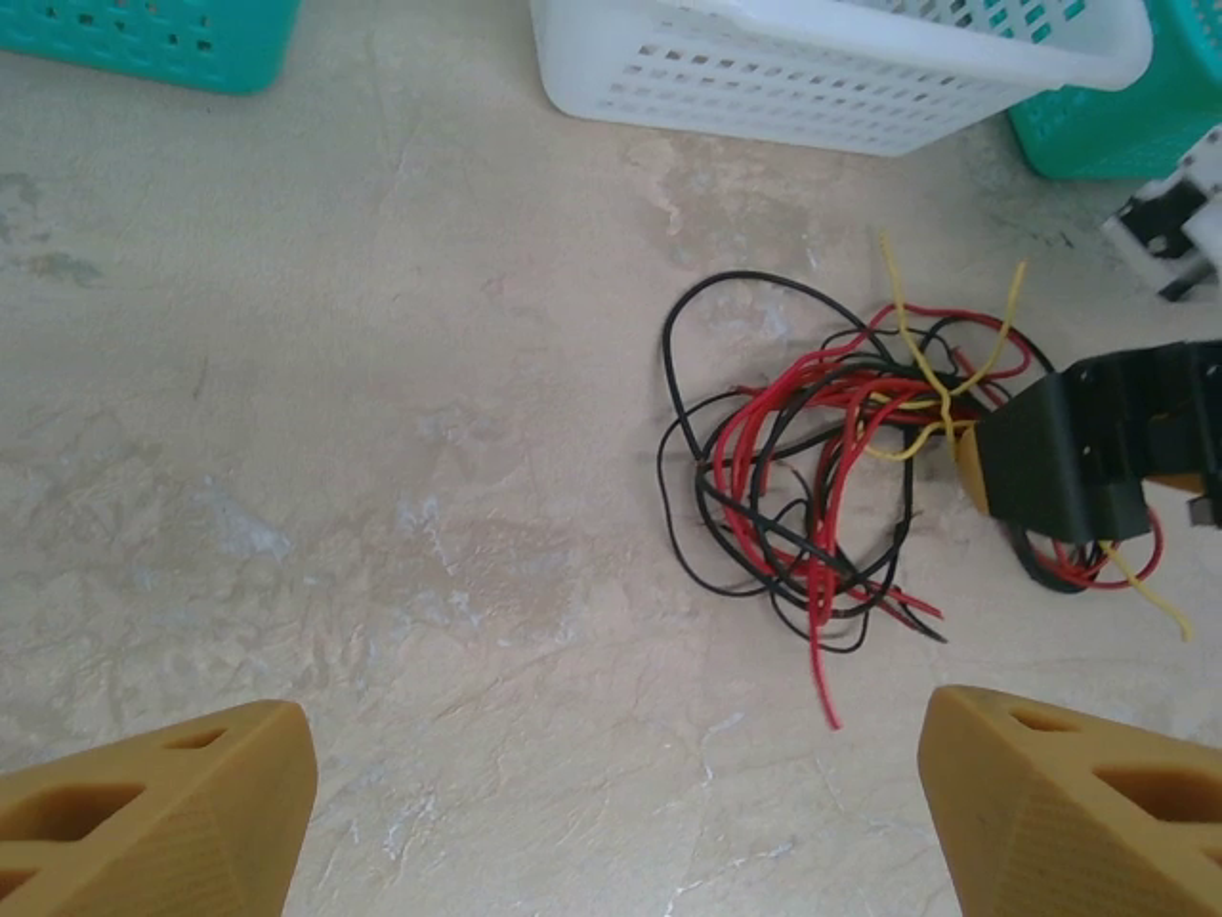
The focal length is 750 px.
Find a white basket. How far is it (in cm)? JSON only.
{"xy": [881, 77], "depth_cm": 27.9}
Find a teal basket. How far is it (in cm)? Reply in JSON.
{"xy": [218, 46], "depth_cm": 23.4}
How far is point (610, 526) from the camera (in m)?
0.27
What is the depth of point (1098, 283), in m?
0.41
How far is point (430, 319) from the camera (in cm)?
27.0
